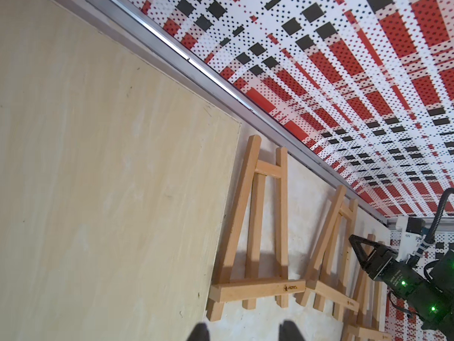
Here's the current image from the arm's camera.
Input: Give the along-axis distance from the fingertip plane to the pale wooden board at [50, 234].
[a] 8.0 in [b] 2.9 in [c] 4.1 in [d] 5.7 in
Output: [d] 5.7 in
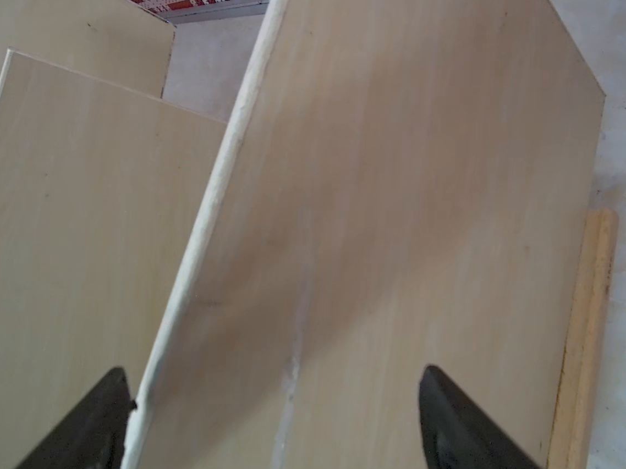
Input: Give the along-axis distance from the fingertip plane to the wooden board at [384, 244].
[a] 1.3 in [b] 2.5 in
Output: [b] 2.5 in
